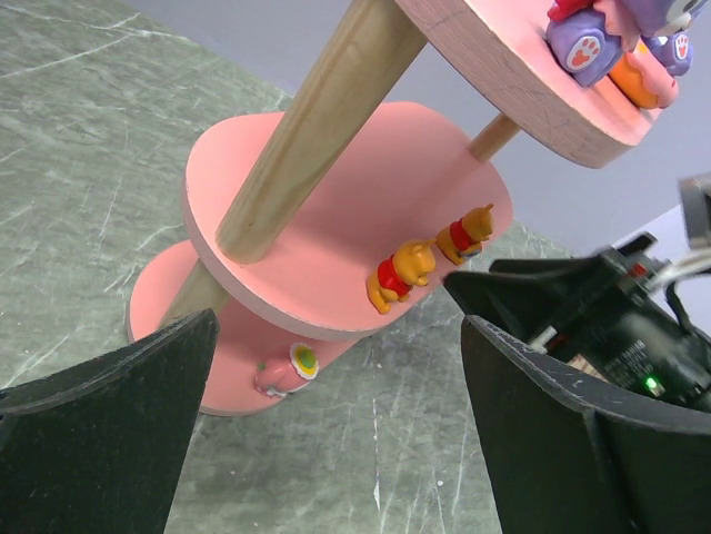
| TCP lateral offset to the wooden post at 502,128 | Right 7 inches |
| the wooden post at 502,128 forward offset from the jaw tips along the gripper's axis | 14 inches |
| remaining fingertip advance to the small orange bear at 406,269 | 3 inches |
